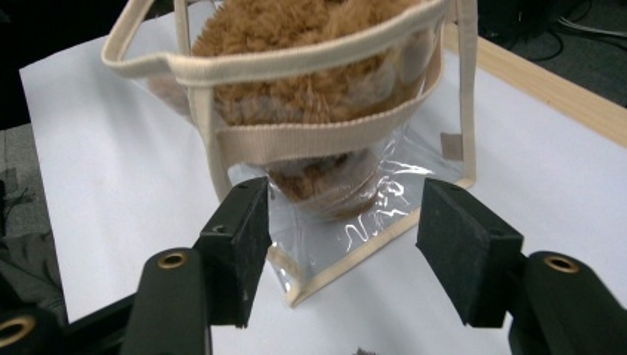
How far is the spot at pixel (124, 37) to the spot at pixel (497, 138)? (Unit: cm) roughly 33.7 centimetres
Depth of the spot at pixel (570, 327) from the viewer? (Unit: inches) roughly 2.0 inches
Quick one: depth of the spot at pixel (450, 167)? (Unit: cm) roughly 31.2 centimetres
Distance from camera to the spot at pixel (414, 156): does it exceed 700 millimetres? no
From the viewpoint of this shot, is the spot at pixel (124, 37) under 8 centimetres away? no
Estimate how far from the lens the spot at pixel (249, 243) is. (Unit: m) roughly 0.080 metres
